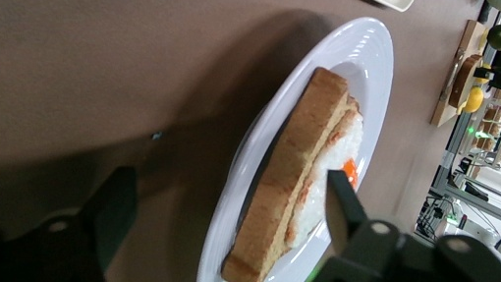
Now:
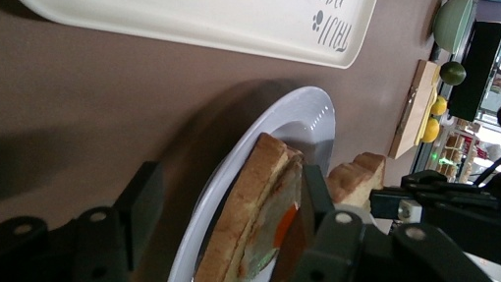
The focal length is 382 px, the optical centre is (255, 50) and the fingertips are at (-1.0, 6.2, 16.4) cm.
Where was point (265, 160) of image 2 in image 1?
[323, 100]
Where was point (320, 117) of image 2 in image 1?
[378, 59]
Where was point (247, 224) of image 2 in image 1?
[299, 177]
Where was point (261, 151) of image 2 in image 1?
[318, 89]
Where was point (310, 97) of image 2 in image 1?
[371, 31]
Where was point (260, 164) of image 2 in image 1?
[317, 105]
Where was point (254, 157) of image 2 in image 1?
[309, 96]
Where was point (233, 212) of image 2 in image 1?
[283, 163]
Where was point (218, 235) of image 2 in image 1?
[265, 189]
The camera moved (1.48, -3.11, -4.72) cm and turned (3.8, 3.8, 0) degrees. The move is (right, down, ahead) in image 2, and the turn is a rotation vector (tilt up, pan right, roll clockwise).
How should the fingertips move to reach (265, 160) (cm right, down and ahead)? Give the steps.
In image 1: (323, 100)
Lens distortion: small
Without the rotation = (323, 100) rotated by (-3.8, -3.8, 0) degrees = (298, 125)
Shift in y = 125 - 160 = -35 px
Pixels from centre = 125 - 50 = 75 px
Depth = (focal length * move down - pixels from centre * move ahead) / shift = (382 * (-3.11) - 75 * (-4.72)) / (-35) = (-1188.02 - (-354)) / (-35) = -834.02 / (-35) = 23.8 cm
Right of the camera = (x - centre x) * depth / focal length = (265 - 255) * 23.8 / 382 = 0.6 cm
Down from the camera = (y - centre y) * depth / focal length = (160 - 50) * 23.8 / 382 = 6.9 cm
From the fingertips = (right, down, depth) - fingertips = (0.6, 6.9, 23.8) - (-1.0, 6.2, 16.4) = (1.6, 0.7, 7.4) cm
Between the fingers? no
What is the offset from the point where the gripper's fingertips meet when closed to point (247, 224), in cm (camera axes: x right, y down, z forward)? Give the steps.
In image 1: (299, 177)
Lens distortion: small
Without the rotation = (299, 177) rotated by (-3.8, -3.8, 0) degrees = (274, 205)
Shift in x = 274 - 247 = 27 px
Pixels from centre = 274 - 255 = 19 px
Depth = (focal length * move right - pixels from centre * move ahead) / shift = (382 * 1.48 - 19 * (-4.72)) / 27 = (565.36 - (-89.68)) / 27 = 655.04 / 27 = 24.3 cm
Right of the camera = (x - centre x) * depth / focal length = (247 - 255) * 24.3 / 382 = -0.5 cm
Down from the camera = (y - centre y) * depth / focal length = (224 - 50) * 24.3 / 382 = 11.1 cm
From the fingertips = (right, down, depth) - fingertips = (-0.5, 11.1, 24.3) - (-1.0, 6.2, 16.4) = (0.5, 4.9, 7.9) cm
Between the fingers? no
